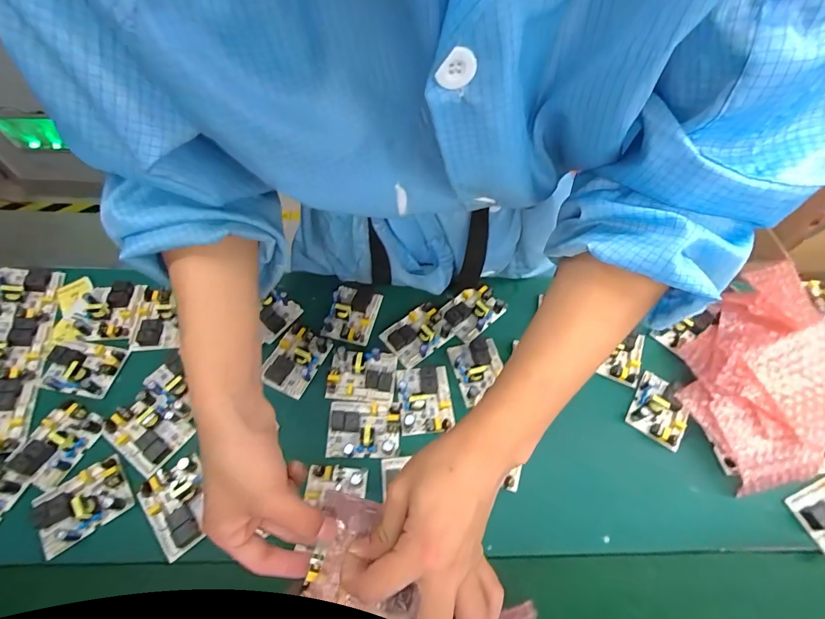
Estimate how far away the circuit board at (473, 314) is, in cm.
52.8
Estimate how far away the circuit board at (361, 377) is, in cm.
47.3
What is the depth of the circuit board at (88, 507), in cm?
38.6
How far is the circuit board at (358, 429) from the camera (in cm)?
44.1
